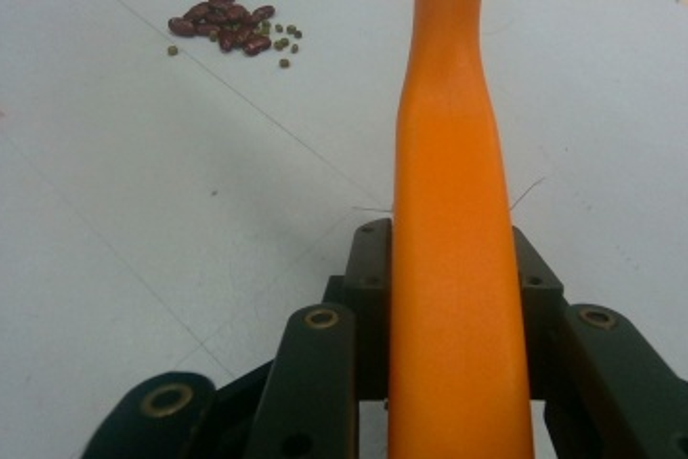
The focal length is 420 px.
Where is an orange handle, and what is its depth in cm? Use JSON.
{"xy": [457, 360], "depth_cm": 6.8}
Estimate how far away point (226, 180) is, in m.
0.189
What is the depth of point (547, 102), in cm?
24.0
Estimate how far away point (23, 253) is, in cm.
16.1
